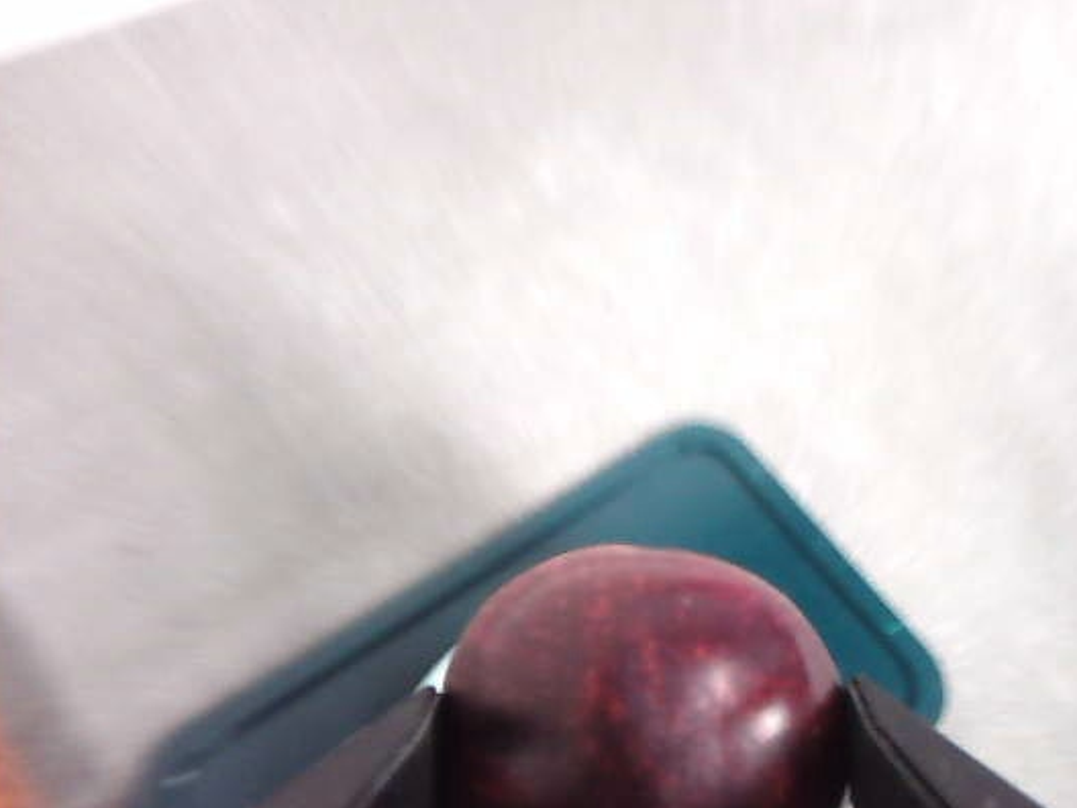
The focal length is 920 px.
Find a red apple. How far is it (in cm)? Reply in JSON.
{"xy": [643, 755], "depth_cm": 10.3}
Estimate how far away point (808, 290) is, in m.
0.455
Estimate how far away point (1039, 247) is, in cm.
48.7
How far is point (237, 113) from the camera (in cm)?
45.7
